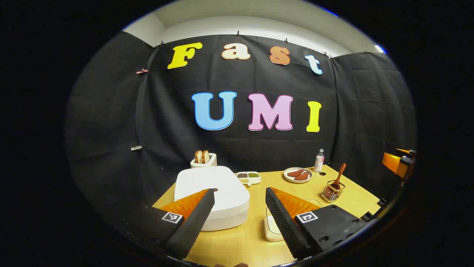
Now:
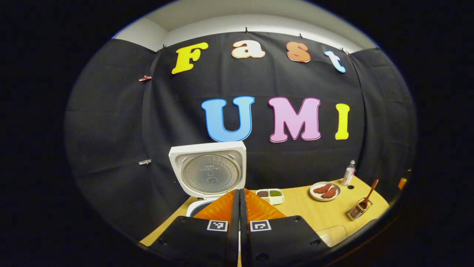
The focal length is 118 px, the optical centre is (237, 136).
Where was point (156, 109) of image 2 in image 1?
[150, 99]
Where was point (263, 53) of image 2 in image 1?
[248, 56]
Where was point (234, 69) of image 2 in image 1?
[222, 68]
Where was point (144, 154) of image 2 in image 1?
[136, 141]
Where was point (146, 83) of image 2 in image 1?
[142, 75]
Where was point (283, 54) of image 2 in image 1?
[266, 57]
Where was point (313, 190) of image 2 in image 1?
[287, 174]
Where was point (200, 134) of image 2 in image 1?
[188, 122]
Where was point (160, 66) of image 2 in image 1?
[156, 61]
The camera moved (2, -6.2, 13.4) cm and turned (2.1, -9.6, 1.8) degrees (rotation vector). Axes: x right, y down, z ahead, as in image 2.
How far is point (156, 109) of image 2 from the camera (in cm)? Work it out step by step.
Same point in image 1: (150, 99)
Lens distortion: too large to triangulate
Depth ≈ 73.0 cm
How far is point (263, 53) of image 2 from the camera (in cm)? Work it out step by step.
Same point in image 1: (248, 56)
Lens distortion: too large to triangulate
Depth ≈ 60.5 cm
